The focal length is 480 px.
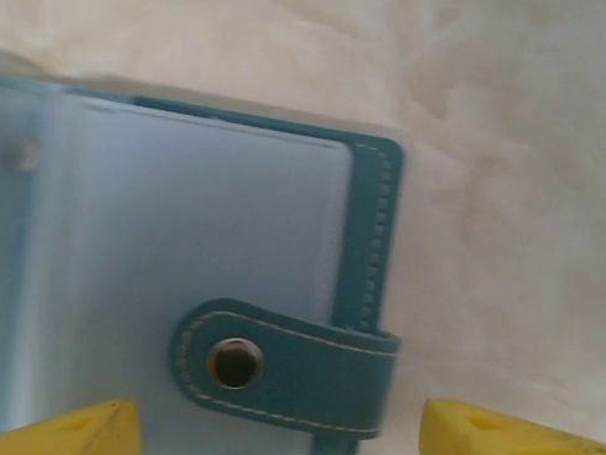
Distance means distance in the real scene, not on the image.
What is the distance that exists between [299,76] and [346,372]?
2.60 inches

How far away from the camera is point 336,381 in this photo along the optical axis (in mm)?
105

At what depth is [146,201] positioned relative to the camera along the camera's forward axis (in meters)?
0.10

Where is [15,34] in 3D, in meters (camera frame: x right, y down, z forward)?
(-0.060, -0.040, 0.097)

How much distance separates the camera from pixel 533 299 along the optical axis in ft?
0.39

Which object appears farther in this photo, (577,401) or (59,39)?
(577,401)

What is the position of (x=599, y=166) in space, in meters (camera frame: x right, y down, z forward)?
(0.072, -0.015, 0.121)

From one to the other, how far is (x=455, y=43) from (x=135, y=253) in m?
0.09

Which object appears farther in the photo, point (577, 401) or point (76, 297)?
point (577, 401)

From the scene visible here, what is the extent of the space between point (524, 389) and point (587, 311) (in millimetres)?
25

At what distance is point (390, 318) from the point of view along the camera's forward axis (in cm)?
11.3

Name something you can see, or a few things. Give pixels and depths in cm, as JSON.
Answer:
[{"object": "teal strap", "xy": [290, 365], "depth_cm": 10.3}]

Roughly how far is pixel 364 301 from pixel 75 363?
0.07m

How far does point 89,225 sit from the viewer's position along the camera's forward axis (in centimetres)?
10.1

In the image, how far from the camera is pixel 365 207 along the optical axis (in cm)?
11.1

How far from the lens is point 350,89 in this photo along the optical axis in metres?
0.11

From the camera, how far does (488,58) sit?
4.53 inches
